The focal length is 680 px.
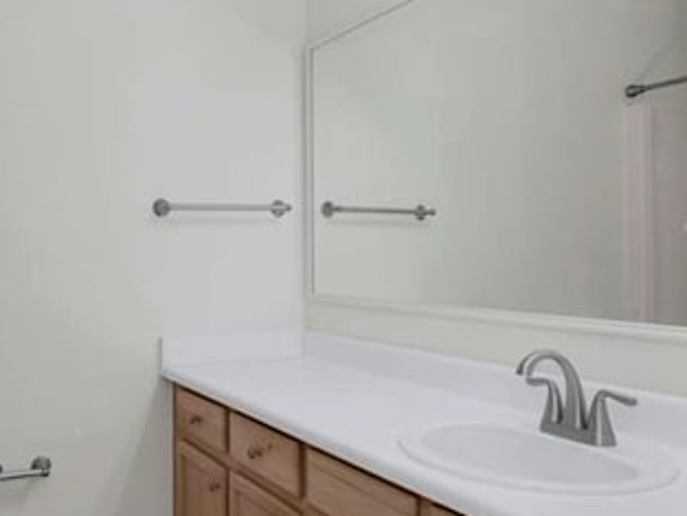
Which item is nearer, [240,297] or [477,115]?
[477,115]

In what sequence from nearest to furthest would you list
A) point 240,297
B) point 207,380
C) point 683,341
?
point 683,341 < point 207,380 < point 240,297

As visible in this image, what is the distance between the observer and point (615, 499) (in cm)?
113

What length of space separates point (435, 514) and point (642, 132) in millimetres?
935

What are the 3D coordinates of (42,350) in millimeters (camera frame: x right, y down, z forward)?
(-933, 288, 1972)

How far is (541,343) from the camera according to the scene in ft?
5.79

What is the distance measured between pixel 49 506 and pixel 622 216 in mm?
1783

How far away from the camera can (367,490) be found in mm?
1354

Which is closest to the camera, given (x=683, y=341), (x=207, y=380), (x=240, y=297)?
(x=683, y=341)

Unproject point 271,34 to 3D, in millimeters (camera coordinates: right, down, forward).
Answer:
(-272, -810, 2449)

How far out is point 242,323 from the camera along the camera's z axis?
236 cm

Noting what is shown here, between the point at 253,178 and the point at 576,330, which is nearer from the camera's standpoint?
the point at 576,330

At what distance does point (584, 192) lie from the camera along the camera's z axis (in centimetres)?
171

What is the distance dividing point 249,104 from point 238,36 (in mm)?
241

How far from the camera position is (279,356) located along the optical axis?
95.2 inches

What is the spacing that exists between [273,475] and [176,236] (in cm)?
91

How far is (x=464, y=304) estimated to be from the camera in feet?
6.46

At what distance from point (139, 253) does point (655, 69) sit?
147cm

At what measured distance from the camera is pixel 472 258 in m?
1.98

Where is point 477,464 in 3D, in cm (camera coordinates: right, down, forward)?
(28, 46, 158)

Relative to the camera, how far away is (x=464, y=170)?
204 cm

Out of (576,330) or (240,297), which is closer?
(576,330)

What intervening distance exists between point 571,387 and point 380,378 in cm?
69
